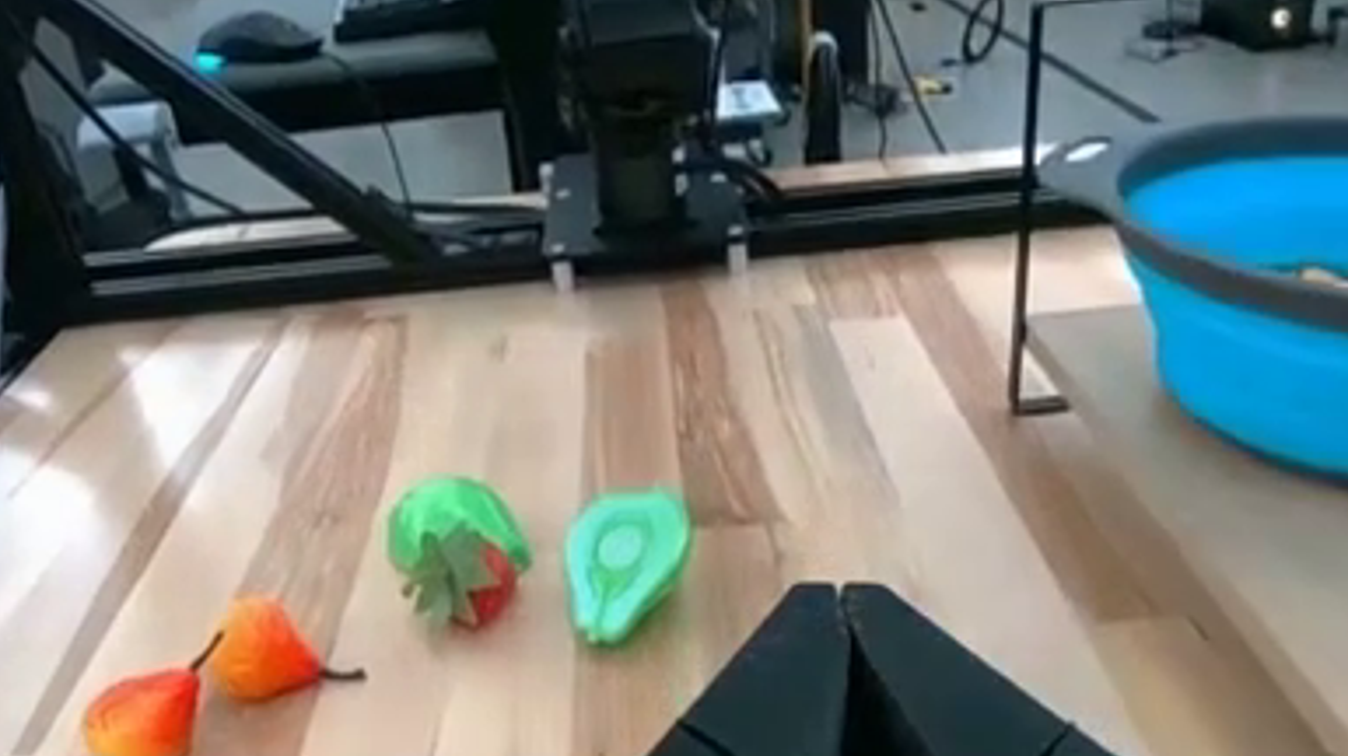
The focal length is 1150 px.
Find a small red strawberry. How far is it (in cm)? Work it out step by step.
Location: (463, 575)
Opposite edges: (413, 556), (510, 605)
Size in the image = √((510 - 413)² + (605 - 556)²) = 109 px
Real size ≈ 3.9 cm
Distance = focal length × real size / size in the image = 1150 × 3.9 / 109 = 41.1 cm
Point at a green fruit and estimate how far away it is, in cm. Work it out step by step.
Location: (628, 551)
Opposite edges: (570, 574), (685, 563)
Size in the image = √((685 - 570)² + (574 - 563)²) = 116 px
Real size ≈ 4.4 cm
Distance = focal length × real size / size in the image = 1150 × 4.4 / 116 = 43.6 cm
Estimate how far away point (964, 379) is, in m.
0.558
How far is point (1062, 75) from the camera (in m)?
3.969
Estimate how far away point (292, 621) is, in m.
0.427
